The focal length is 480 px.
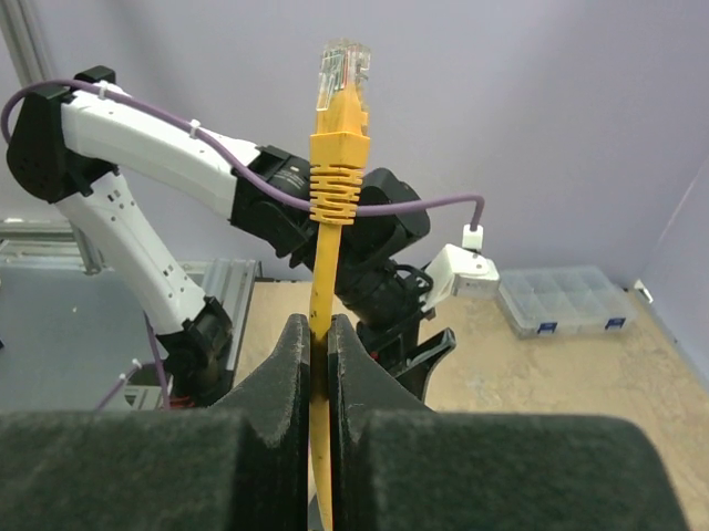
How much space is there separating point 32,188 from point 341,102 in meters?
0.49

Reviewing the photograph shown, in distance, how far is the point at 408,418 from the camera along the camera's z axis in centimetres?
3.4

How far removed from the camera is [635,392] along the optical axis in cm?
73.2

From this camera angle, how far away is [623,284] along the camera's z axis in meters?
0.98

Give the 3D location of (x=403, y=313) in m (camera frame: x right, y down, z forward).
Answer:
(0.046, 0.046, 0.460)

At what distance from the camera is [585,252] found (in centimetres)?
92.3

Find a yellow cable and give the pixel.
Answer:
(326, 276)

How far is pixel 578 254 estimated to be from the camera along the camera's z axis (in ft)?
3.03

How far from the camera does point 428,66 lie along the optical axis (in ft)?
2.31

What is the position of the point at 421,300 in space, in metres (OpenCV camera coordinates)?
(0.063, 0.034, 0.466)

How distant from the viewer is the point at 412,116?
0.75m

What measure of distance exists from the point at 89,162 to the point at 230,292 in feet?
1.34

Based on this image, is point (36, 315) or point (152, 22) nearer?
point (152, 22)

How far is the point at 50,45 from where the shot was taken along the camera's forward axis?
0.66 m

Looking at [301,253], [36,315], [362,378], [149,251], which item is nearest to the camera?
[362,378]

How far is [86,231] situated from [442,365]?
1.729ft

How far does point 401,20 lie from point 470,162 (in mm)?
248

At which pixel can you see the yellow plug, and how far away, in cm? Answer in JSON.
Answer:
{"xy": [343, 79], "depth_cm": 11.5}

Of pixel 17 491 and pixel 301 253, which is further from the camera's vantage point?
pixel 301 253
